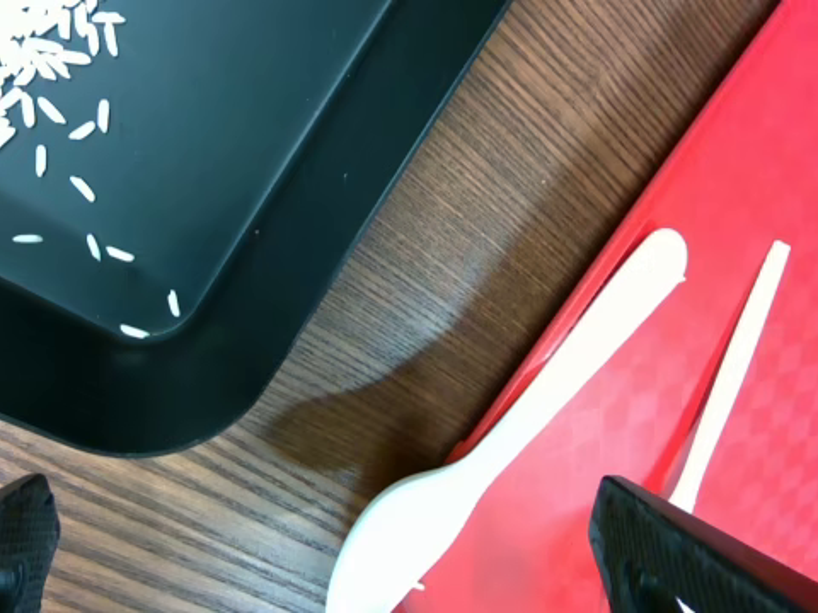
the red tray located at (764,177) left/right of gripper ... right
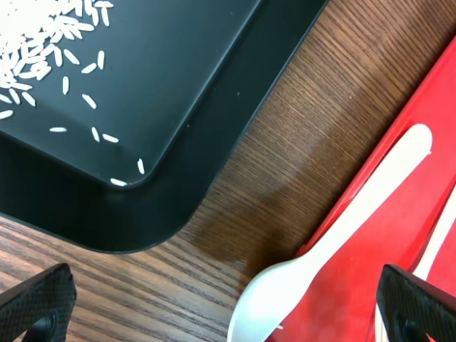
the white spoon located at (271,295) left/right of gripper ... right
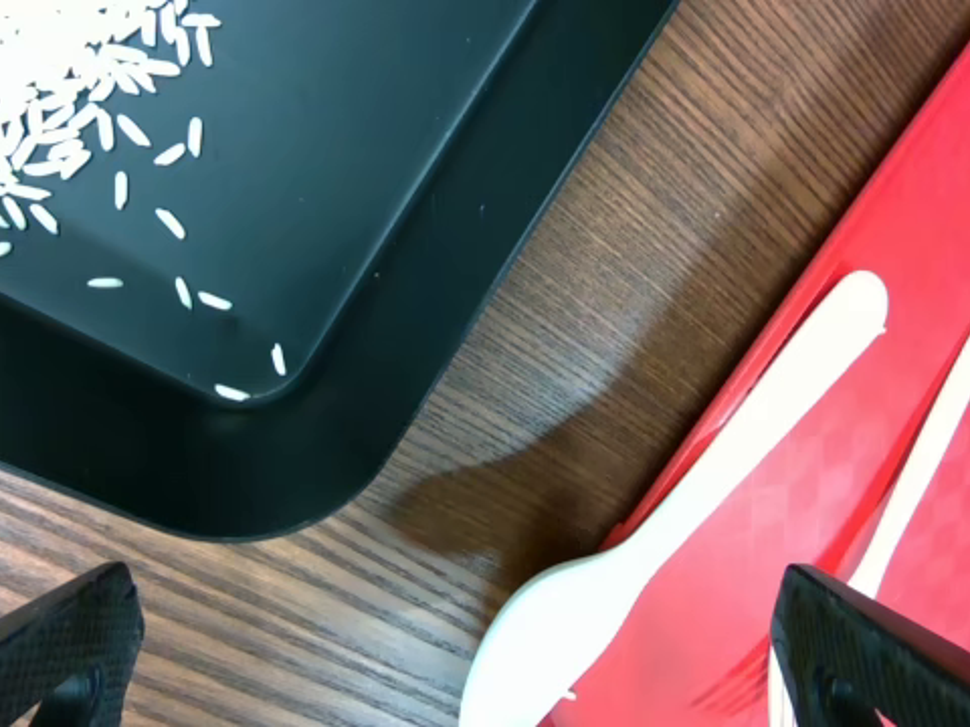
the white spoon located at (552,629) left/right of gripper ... right
